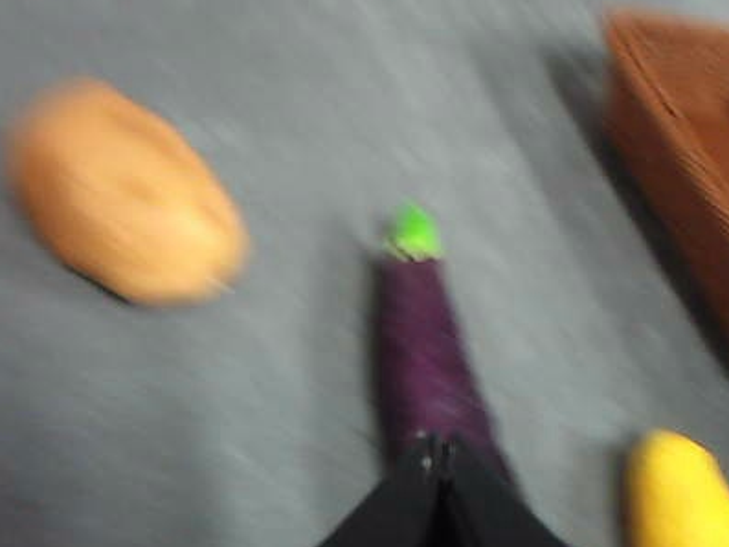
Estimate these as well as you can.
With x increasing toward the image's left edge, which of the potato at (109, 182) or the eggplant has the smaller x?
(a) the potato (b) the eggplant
b
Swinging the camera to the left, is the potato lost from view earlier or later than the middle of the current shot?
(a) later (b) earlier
a
